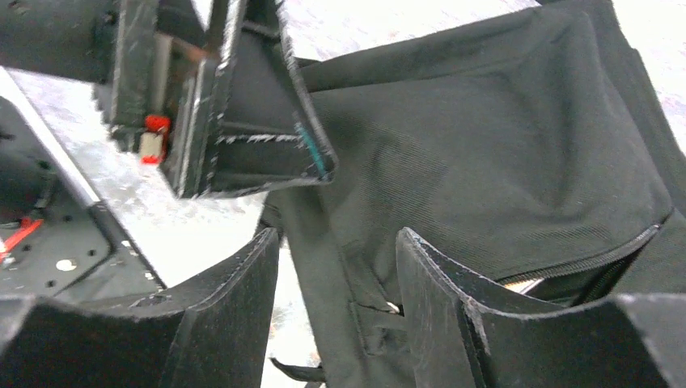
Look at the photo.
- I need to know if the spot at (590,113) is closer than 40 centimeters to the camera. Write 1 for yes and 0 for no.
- 1
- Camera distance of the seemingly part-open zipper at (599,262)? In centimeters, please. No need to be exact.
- 18 centimeters, roughly.
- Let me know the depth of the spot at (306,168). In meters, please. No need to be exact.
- Estimated at 0.17 meters.
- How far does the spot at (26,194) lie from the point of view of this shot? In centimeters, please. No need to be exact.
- Looks like 29 centimeters.
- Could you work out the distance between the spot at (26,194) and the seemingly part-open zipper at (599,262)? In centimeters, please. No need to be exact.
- Somewhere around 41 centimeters.
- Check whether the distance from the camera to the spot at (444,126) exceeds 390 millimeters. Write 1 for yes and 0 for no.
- 0
